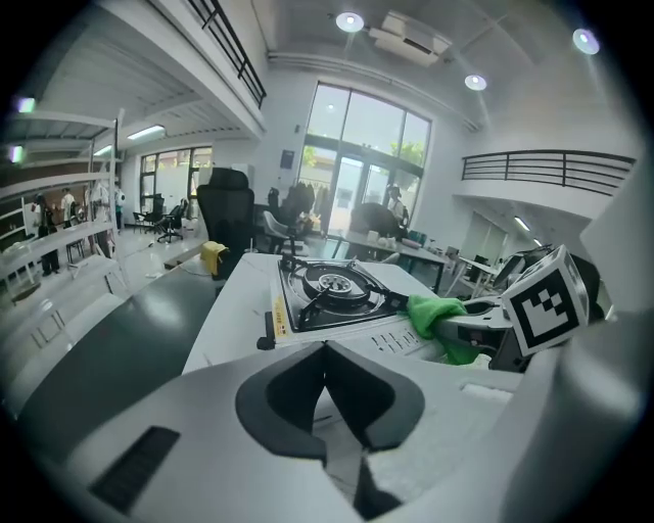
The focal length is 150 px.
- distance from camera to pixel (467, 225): 406 centimeters.
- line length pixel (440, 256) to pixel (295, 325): 497 centimeters.
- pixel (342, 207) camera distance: 407 centimeters.
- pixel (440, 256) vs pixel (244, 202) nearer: Pixel (244, 202).
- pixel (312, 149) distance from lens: 338 centimeters.
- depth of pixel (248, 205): 122 centimeters.
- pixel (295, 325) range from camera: 19 centimeters.
